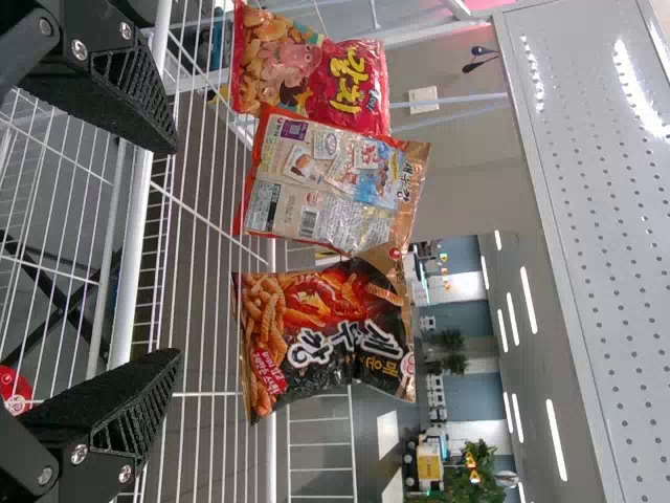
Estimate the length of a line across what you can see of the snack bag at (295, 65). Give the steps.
True size: about 20.5 cm
Edge pixels: (233, 55), (386, 80)
Apparent size = sqrt((386 - 233)^2 + (80 - 55)^2) = 155 px
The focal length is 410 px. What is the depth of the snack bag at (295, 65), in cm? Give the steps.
Depth = focal length * true size / apparent size = 410 * 20.5 / 155 = 54.2 cm
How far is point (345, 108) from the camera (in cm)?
53.8
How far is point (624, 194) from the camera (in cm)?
46.7
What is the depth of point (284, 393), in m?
0.418
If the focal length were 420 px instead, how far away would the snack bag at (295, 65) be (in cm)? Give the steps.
Depth = focal length * true size / apparent size = 420 * 20.5 / 155 = 55.5 cm
